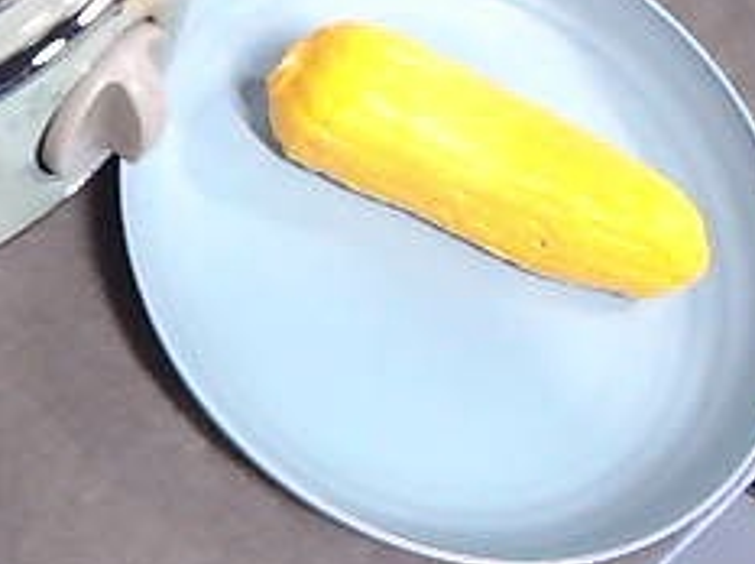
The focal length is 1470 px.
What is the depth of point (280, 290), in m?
0.398
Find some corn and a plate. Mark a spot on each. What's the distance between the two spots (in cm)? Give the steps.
Corn: at (377, 108), depth ≈ 39.1 cm
Plate: at (477, 413), depth ≈ 40.0 cm
Difference across the image ≈ 8.6 cm
Depth difference = 40.0 - 39.1 = 0.9 cm
Straight-line distance = sqrt(difference across the image^2 + depth difference^2) = sqrt(8.6^2 + 0.9^2) = 8.6 cm
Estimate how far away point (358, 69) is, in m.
0.393
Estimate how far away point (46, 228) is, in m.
0.396
